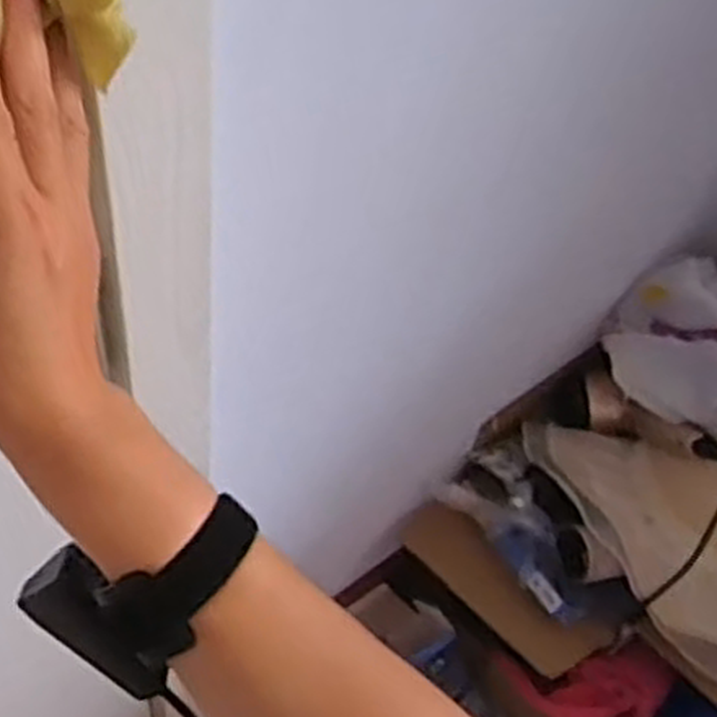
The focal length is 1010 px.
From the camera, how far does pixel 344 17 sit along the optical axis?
121.4 centimetres

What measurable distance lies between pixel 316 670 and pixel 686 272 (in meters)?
0.943

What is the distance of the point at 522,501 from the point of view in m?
1.218

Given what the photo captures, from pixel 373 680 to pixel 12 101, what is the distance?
0.808ft

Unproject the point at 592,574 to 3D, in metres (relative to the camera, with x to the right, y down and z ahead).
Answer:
(0.253, 0.244, 1.169)

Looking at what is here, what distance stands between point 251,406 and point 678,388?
1.745 ft

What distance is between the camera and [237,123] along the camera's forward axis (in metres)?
1.275

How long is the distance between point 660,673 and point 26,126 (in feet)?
3.512

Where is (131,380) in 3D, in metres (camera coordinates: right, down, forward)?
(-0.130, 0.013, 0.563)

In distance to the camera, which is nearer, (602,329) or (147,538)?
(147,538)

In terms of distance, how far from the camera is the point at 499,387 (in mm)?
1272

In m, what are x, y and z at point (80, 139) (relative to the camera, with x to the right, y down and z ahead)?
(-0.103, -0.080, 0.366)

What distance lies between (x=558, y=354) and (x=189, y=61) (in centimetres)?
89.5

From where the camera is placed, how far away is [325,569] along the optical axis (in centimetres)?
138.3

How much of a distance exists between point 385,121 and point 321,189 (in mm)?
112

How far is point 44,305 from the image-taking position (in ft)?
1.120

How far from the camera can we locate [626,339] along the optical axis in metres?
1.176

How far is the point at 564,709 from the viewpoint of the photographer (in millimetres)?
1304

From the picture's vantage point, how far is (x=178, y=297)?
0.546 metres
